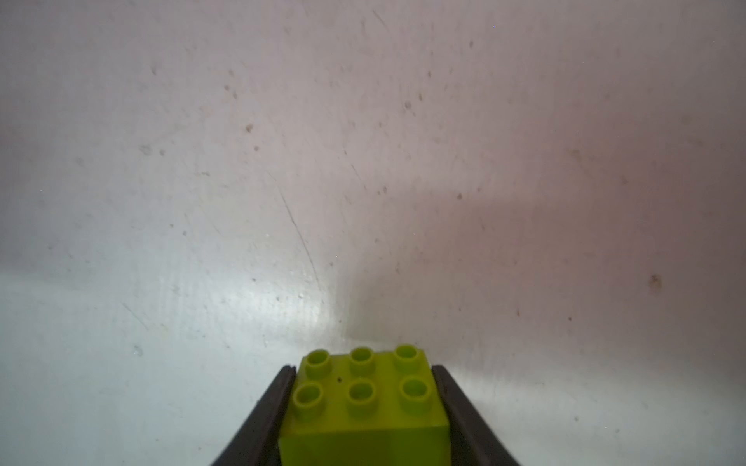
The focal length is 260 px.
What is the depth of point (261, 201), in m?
0.127
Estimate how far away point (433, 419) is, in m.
0.068
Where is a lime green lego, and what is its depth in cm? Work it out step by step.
Pixel: (366, 411)
Endpoints: (288, 405), (442, 405)
Span in pixels = 442 - 288 = 154 px
Real span ≈ 4.2 cm
Depth = focal length · real span / span in pixels = 260 · 4.2 / 154 = 7.1 cm
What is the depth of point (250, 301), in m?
0.133
